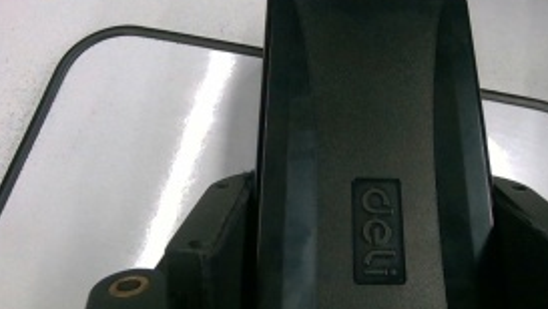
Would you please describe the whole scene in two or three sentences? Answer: A black object with a raised "deli" logo fills much of the middle and right of the view, with dark gripper parts on either side of it. Behind it is a glossy, pale surface with a rounded corner and a thin dark border, reflecting a bright streak of light. Beyond the border is a light, speckled surface.
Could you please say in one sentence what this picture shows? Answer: A black object with the word "deli" on it is seen close up between dark gripper parts, above a shiny pale surface with a dark edge.
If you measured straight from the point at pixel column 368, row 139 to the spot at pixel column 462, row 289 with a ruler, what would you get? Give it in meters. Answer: 0.033
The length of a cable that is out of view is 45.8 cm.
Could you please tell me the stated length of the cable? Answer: It is 45.8 cm.
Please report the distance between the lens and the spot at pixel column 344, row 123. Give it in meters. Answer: 0.086
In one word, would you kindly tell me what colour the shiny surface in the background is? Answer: White
